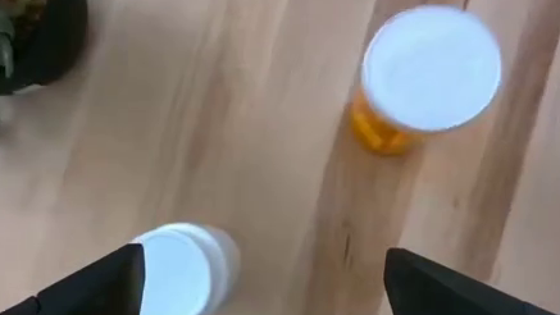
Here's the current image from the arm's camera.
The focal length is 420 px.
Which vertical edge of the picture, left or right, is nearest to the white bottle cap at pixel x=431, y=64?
right
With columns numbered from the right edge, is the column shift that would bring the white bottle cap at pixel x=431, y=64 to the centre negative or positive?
positive
